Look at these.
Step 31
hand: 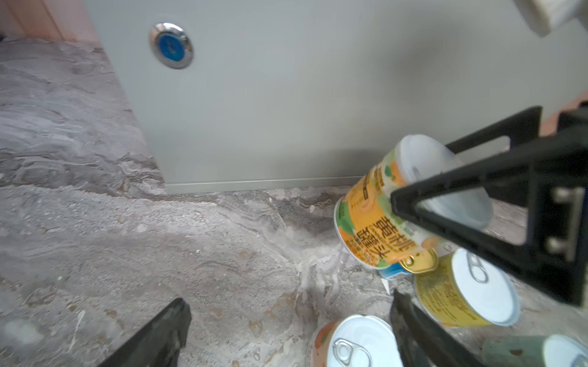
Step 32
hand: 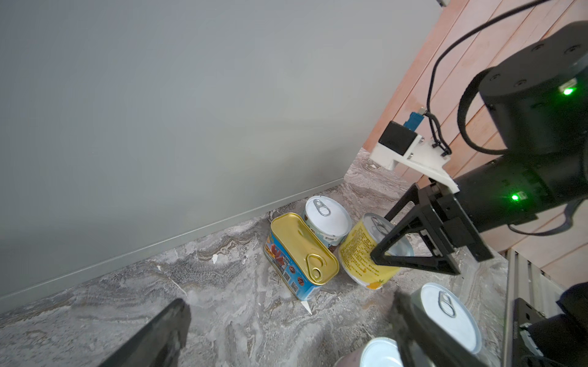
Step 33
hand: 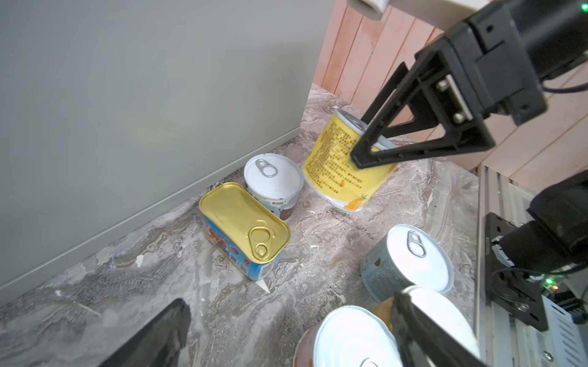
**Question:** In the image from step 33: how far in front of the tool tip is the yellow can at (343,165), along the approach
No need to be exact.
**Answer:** I'd say 10 centimeters.

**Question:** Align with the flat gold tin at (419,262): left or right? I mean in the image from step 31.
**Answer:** It's right for the flat gold tin at (419,262).

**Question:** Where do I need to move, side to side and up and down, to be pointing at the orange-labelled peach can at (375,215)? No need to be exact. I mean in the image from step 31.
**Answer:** Move 7 centimeters right and 0 centimeters up to align with the orange-labelled peach can at (375,215).

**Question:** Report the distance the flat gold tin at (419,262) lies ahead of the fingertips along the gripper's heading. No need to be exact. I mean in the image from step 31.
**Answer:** Approximately 11 centimeters.

